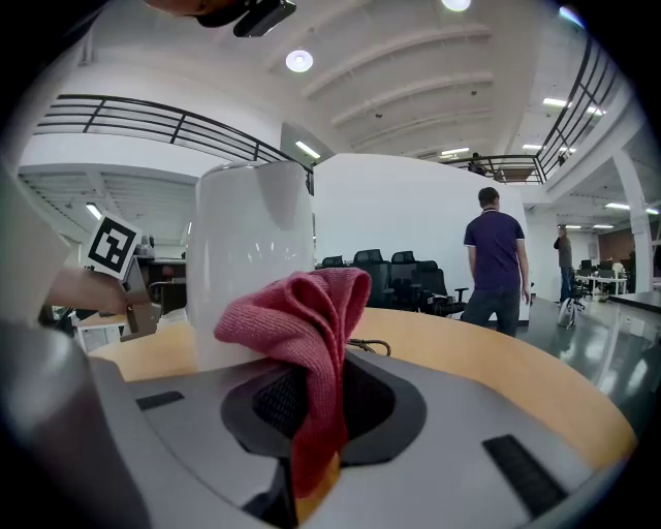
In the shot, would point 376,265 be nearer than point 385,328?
No

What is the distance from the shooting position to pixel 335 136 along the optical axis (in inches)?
185.91

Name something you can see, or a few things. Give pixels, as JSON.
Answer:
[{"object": "kettle", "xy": [247, 249]}, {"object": "cloth", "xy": [304, 315]}]

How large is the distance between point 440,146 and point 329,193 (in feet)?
20.292

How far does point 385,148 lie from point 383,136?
690mm

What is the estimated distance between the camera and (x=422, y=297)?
1.920 metres

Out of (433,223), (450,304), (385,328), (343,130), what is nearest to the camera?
(385,328)

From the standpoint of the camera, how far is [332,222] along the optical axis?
11.354ft

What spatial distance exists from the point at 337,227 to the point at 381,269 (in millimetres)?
1918

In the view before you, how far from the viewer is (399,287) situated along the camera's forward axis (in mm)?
2177

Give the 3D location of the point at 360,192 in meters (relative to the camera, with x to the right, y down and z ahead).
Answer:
(0.691, -1.624, 3.010)

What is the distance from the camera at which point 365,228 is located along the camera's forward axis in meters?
2.999

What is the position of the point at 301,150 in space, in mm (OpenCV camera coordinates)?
(-1005, -4551, 4998)

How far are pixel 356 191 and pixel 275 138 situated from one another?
243.2 cm

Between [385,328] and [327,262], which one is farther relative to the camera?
[327,262]

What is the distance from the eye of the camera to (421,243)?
2.403 meters

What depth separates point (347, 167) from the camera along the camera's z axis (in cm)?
315.5

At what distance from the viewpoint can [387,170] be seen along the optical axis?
8.696 feet
